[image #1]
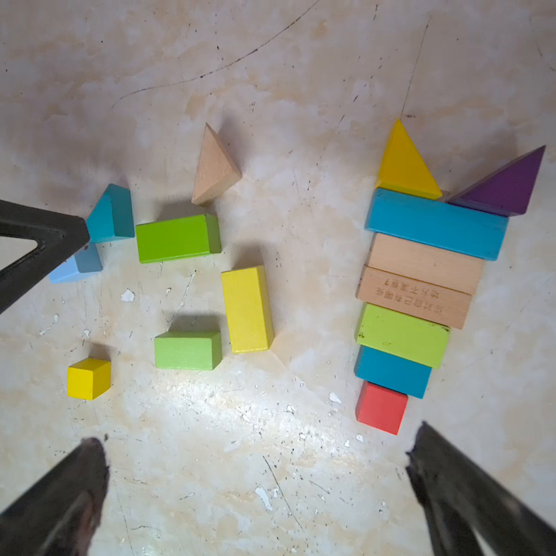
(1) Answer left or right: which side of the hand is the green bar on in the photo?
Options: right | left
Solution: left
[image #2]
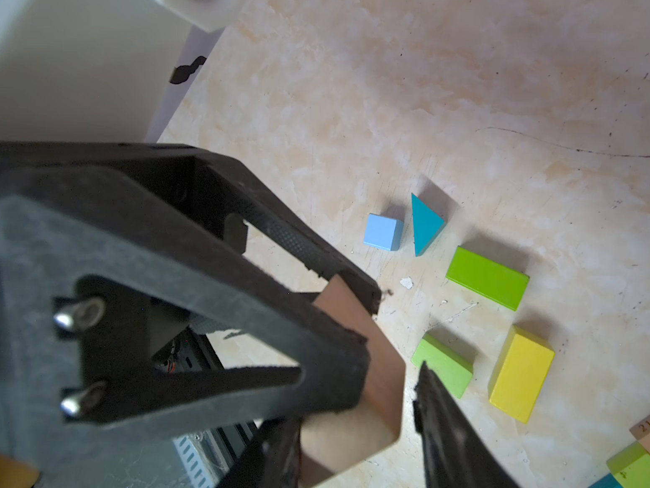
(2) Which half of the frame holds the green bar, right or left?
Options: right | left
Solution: right
